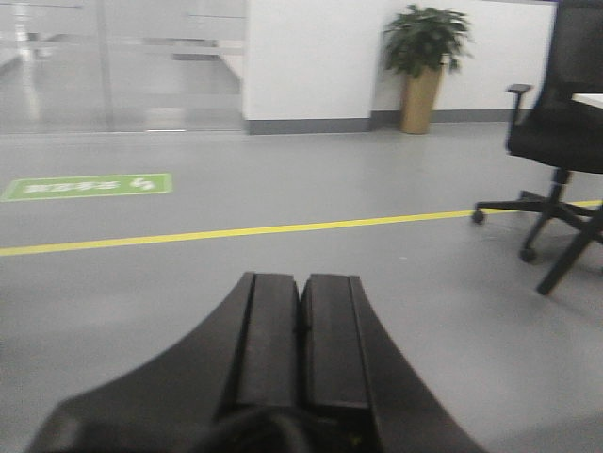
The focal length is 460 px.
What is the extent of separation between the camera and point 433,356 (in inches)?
55.93

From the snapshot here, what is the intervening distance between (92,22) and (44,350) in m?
2.34

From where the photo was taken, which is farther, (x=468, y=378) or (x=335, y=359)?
(x=468, y=378)

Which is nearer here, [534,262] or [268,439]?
[268,439]

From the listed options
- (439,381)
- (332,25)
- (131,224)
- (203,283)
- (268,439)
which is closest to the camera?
(268,439)

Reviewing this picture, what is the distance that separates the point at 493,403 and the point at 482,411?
0.168 ft

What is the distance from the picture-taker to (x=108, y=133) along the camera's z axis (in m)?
3.31

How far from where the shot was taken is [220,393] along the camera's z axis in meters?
0.08

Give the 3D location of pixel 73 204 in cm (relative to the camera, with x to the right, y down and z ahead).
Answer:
(-103.6, -1.0, 226.6)

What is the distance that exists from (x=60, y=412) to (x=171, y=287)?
167.0 centimetres

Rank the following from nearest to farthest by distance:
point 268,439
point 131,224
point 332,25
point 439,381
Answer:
1. point 268,439
2. point 439,381
3. point 131,224
4. point 332,25

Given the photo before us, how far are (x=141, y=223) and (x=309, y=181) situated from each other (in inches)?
40.30

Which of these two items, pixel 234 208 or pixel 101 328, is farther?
pixel 234 208

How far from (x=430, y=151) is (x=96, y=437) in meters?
3.57

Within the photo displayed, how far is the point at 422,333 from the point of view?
1.51 metres

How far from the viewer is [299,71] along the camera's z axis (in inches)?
135.92

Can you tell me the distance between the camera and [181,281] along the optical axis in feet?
5.61

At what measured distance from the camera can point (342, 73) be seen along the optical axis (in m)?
3.54

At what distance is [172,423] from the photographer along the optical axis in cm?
6.9

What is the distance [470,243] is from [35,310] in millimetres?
1752

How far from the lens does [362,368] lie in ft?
0.30

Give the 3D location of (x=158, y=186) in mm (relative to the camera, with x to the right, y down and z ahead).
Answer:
(-706, -109, 2538)

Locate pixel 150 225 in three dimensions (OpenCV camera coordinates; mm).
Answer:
(-625, 84, 2112)
